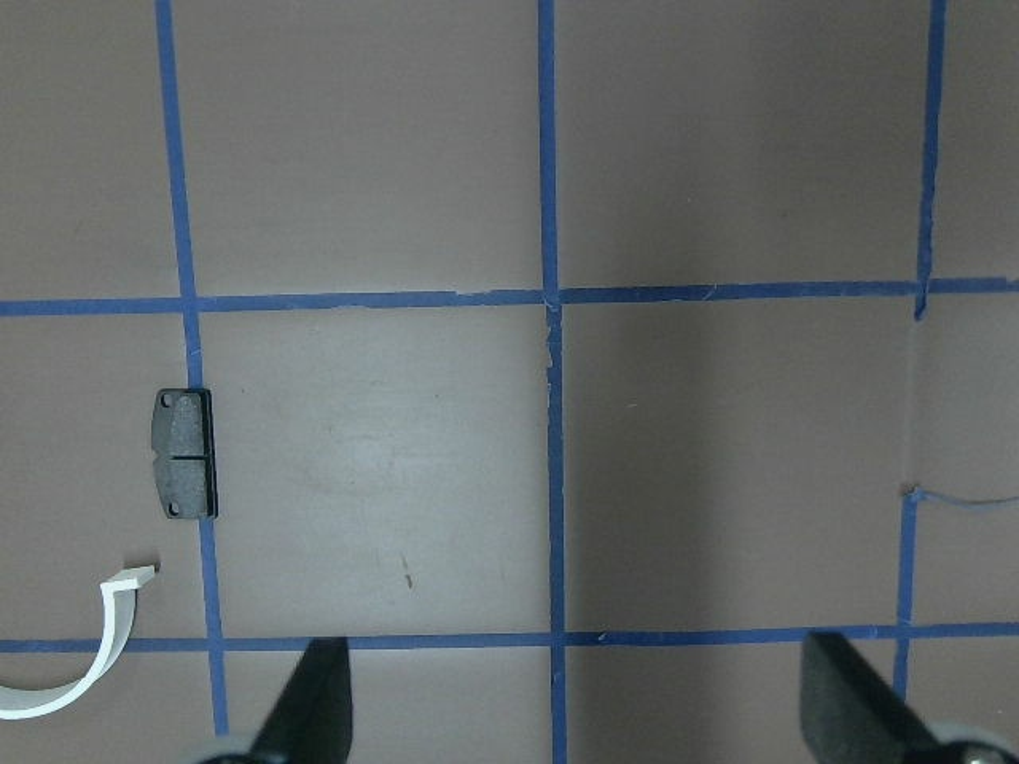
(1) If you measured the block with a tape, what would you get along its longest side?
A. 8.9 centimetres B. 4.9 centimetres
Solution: A
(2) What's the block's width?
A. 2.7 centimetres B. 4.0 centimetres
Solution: B
